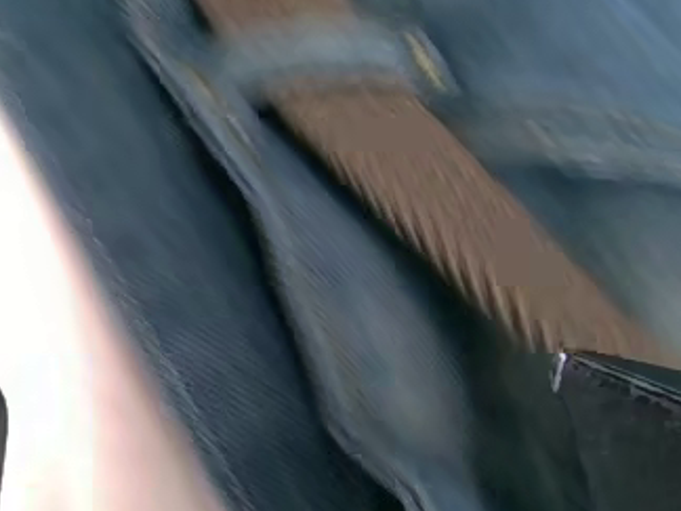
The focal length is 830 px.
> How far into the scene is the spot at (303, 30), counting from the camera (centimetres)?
13.9 centimetres
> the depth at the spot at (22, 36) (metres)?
0.133 metres
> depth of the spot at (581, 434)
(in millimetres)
97 millimetres
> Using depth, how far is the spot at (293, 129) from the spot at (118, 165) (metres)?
0.028 metres
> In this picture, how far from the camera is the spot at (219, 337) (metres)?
0.119 metres
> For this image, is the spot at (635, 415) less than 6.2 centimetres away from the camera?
No
